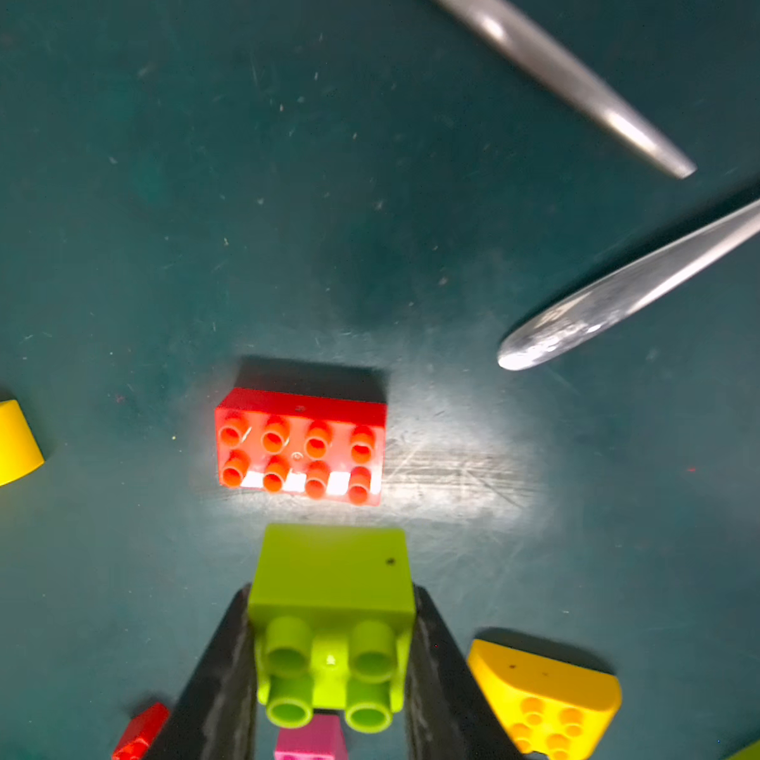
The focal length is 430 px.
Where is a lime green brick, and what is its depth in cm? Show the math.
Pixel: (333, 603)
Edge pixels: (252, 625), (411, 632)
Span in the image = √((411 − 252)² + (632 − 625)²) = 159 px
Actual span ≈ 3.1 cm
Distance = focal length × actual span / span in the image = 430 × 3.1 / 159 = 8.4 cm
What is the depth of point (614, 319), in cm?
13.9
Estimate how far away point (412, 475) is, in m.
0.173
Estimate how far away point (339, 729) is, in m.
0.230
